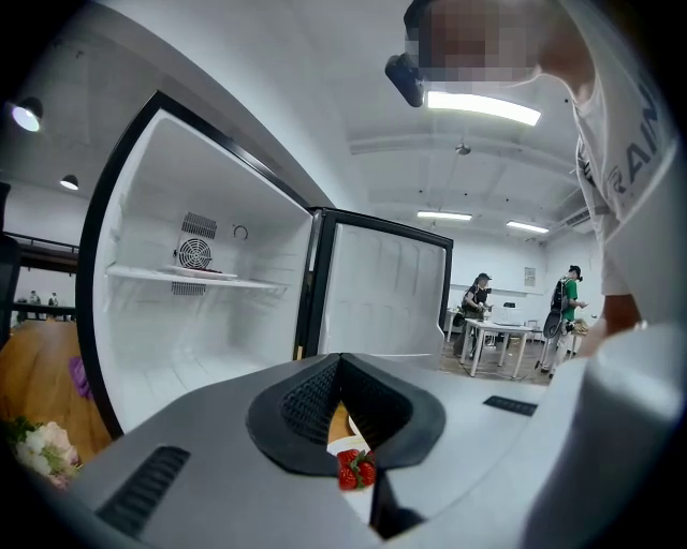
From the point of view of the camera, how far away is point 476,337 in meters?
2.055

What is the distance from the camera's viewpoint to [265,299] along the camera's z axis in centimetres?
42.9

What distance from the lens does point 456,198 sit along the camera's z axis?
10.498ft

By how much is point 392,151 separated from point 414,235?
9.633ft

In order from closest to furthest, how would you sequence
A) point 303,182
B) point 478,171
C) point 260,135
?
point 260,135, point 303,182, point 478,171

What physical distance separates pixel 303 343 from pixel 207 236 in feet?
1.211

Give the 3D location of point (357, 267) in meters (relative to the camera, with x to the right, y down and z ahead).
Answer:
(0.044, -0.019, 0.410)

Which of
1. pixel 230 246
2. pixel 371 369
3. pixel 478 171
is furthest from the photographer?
pixel 478 171

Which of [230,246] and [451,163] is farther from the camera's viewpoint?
[451,163]

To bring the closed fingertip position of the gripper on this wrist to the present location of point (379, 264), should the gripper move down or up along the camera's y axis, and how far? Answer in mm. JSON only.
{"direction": "up", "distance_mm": 82}

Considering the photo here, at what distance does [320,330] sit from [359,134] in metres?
3.094

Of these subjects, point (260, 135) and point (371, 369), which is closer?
point (371, 369)

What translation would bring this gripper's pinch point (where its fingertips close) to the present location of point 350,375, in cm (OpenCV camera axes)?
(-0.2, 0.9, -2.0)

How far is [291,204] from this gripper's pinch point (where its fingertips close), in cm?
33.6

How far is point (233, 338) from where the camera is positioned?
428 mm

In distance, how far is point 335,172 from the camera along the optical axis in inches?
84.74

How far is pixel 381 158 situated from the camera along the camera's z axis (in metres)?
2.598

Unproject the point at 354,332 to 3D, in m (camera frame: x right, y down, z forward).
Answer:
(0.036, 0.150, 0.406)

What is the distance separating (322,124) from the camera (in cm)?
163.0

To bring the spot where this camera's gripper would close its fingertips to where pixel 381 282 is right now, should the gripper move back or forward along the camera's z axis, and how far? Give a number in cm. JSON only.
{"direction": "forward", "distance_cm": 31.1}

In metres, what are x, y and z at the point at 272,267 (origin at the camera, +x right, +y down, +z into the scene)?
(-0.192, -0.021, 0.434)

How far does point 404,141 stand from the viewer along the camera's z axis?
82.66 inches

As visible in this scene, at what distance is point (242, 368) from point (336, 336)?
0.807 ft

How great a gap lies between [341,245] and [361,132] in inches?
113.86

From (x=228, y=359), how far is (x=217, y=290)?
0.188 m

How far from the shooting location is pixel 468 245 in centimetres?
397.5

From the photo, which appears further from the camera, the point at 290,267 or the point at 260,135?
the point at 260,135
